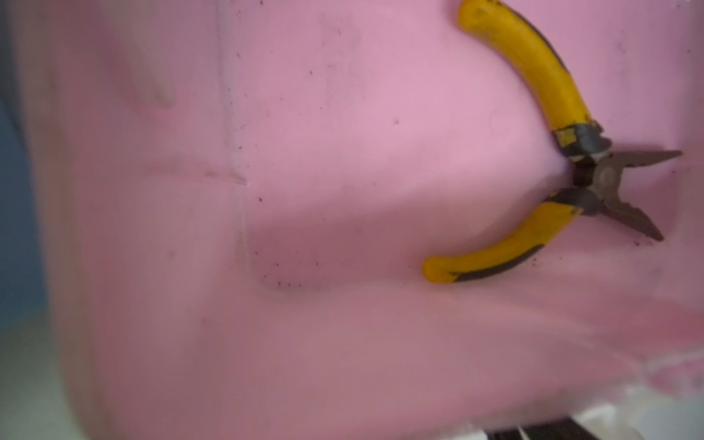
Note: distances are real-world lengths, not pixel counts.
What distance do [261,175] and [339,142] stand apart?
36 millimetres

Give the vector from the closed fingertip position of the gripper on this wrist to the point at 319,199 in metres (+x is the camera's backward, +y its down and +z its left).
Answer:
(-0.016, -0.058, 0.014)

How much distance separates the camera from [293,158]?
0.351ft

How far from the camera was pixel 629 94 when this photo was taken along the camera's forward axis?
133 mm

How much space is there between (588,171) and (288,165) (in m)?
0.15

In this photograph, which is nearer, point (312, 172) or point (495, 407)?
point (495, 407)

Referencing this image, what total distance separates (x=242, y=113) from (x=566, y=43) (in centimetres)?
15.8

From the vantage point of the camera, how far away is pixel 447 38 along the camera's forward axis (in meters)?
0.11

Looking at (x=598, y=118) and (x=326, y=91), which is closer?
(x=326, y=91)

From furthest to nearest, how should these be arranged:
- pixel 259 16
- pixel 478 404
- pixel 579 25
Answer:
pixel 579 25, pixel 259 16, pixel 478 404

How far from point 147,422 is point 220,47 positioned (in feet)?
0.39

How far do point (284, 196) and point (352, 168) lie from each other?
32mm

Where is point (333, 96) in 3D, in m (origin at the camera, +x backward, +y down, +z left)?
(-0.107, -0.049, 0.008)

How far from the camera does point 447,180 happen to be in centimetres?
11.7

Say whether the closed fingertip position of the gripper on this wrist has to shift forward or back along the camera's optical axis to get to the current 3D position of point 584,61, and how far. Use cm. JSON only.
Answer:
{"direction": "forward", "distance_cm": 2.9}

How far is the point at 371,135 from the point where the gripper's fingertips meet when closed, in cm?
8.7

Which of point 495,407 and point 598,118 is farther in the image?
point 598,118

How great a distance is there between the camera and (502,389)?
0.08 metres

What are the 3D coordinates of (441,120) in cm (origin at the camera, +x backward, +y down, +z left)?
(-11.2, -4.1, -4.1)

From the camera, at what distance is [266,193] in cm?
10.7

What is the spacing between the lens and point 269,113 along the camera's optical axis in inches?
4.09

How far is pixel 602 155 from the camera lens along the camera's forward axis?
0.12 meters

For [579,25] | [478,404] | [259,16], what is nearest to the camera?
[478,404]

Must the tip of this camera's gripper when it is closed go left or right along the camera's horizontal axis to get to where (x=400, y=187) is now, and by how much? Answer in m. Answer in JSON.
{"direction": "right", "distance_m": 0.023}

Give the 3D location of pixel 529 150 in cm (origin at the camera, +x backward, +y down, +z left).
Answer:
(-12.2, -3.2, -8.9)

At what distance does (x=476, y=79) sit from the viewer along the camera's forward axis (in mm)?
111

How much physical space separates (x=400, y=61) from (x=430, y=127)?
30mm
